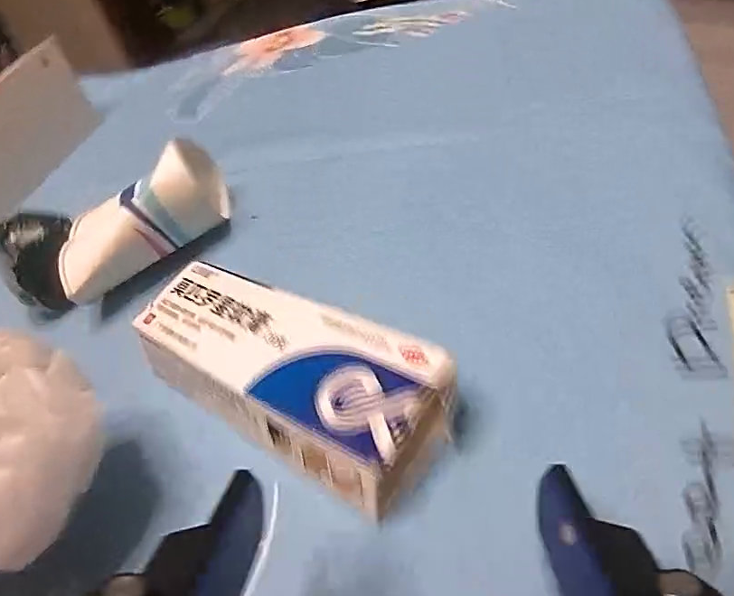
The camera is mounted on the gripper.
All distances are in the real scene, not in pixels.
Input: Now find how far the point at x=131, y=519 is from the point at x=29, y=361.
Output: 6.8 centimetres.
Input: Now find how far the point at x=292, y=167 is from the point at x=20, y=141.
Output: 35.5 centimetres.
Input: Now find how far the point at x=694, y=262 is from the point at x=622, y=481.
Output: 8.8 centimetres.
Input: Is the point at x=622, y=481 farther from the camera than the point at x=391, y=168, or is it the other way around?
Output: The point at x=391, y=168.
Input: What's the distance from my viewpoint to the point at x=292, y=167?
Output: 30.5 centimetres.
Input: the depth at the point at x=20, y=141?
Output: 46.3 centimetres.
Input: Work out how much farther the point at x=131, y=519 lies from the camera than the point at x=29, y=361 does.
Output: 2.5 centimetres.
Input: From this vantage point, how far off is the point at x=694, y=262?
Output: 17.1 centimetres.
